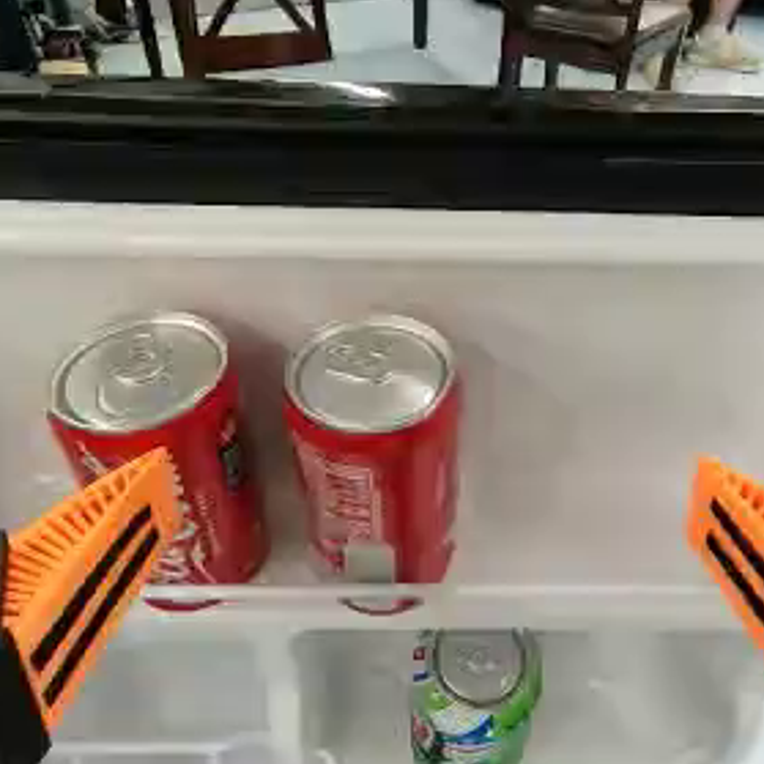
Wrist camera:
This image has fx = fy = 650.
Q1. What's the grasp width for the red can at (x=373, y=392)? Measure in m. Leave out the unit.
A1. 0.050

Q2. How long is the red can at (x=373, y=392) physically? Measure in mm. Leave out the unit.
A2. 91

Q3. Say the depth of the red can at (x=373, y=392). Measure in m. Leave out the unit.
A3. 0.198

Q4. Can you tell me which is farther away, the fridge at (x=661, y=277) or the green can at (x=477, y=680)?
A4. green can

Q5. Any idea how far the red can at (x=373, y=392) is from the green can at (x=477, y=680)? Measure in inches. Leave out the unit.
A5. 7.4

